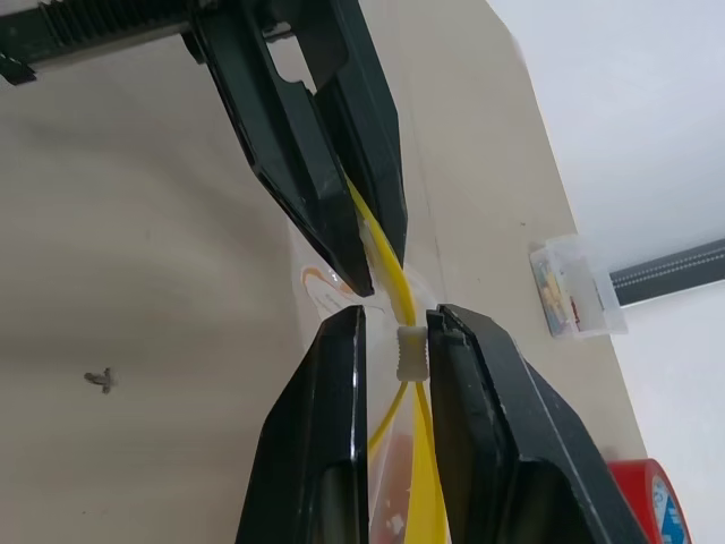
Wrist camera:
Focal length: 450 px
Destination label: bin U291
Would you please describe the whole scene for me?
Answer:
Black gripper jaws are working on a clear plastic bag with a yellow strip and a small white piece on it, above a beige surface. A small clear container and a red roll sit towards the right, with a white area beyond the edge of the surface. A second black gripper reaches in from the upper left and holds the yellow strip.
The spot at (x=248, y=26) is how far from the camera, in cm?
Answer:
10.2cm
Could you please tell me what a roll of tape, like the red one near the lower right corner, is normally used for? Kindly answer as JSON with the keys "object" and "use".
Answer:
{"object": "roll of tape", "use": "sticking, sealing or fastening things together"}
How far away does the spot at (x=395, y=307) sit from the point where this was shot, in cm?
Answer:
11.0cm
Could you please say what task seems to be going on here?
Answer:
Two grippers seem to be opening or closing a clear zip bag by its slider.
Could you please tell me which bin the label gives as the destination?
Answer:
The label gives bin U291 as the destination.
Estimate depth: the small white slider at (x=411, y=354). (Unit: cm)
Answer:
9.8cm
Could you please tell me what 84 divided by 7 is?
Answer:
84 divided by 7 is 12.
